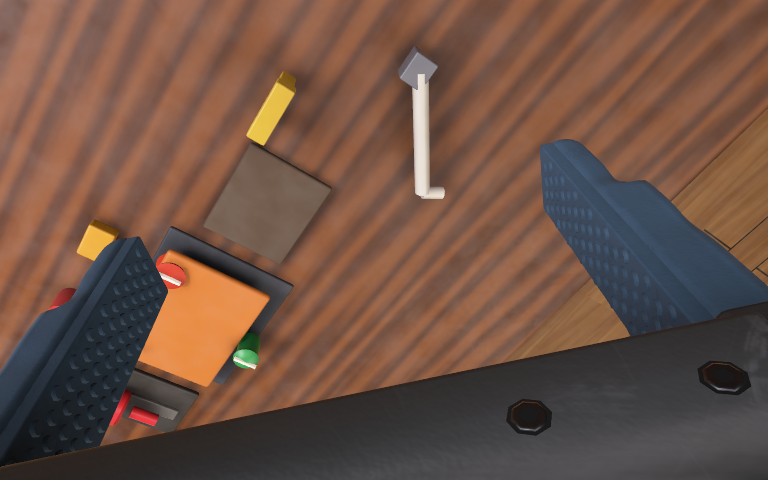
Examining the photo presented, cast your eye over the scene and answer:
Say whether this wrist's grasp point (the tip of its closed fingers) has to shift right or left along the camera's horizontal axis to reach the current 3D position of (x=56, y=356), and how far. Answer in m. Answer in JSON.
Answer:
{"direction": "left", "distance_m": 0.055}

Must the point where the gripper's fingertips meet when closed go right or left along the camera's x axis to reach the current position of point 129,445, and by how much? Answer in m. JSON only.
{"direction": "left", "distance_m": 0.020}

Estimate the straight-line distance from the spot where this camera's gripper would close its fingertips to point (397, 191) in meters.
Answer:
0.466

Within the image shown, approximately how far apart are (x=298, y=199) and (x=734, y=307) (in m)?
0.546

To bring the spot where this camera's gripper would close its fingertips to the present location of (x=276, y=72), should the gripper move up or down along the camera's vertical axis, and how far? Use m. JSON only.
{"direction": "up", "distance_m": 0.160}

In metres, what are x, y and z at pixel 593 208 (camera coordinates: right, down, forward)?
(0.044, -0.007, 0.114)

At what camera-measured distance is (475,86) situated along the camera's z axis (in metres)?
0.556

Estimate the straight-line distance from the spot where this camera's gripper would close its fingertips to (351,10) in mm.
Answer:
418

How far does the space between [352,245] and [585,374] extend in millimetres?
591

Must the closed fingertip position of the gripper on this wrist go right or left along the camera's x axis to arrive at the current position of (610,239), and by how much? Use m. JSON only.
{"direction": "right", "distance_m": 0.056}

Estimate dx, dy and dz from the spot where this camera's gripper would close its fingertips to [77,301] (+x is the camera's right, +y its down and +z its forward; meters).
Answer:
(-0.059, 0.019, -0.028)

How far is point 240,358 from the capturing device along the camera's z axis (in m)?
0.665

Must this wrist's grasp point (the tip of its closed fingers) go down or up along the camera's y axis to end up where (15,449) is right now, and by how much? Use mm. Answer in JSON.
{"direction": "down", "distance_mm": 40}

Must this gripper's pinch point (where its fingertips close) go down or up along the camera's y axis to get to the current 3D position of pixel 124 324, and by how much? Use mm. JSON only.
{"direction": "down", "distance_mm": 26}

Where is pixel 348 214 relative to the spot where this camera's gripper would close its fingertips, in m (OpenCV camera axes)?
(-0.030, -0.024, 0.475)

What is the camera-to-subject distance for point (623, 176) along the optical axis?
2.033ft

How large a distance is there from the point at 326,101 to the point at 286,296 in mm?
252

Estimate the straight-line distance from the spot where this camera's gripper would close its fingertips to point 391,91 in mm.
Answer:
428

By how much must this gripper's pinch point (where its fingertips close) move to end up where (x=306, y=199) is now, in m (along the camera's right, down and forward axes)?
(-0.075, -0.040, 0.453)

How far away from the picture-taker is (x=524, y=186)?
0.620m
